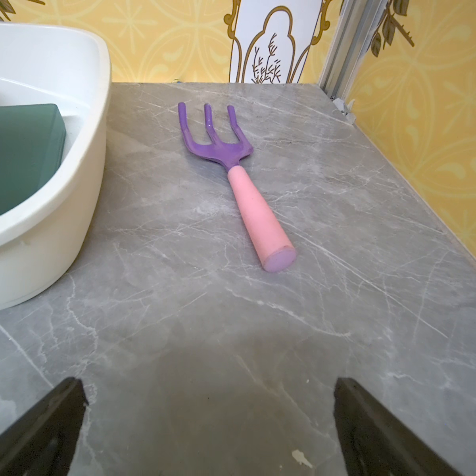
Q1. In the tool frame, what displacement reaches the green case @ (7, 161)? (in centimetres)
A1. It's 16.0 centimetres left, 4.4 centimetres up and 15.6 centimetres forward.

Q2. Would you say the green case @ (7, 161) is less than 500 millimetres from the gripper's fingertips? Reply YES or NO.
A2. YES.

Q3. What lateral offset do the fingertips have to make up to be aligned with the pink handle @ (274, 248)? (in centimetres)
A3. It comes to 5.0 centimetres right.

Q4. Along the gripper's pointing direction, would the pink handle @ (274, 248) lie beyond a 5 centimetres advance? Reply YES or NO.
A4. YES.

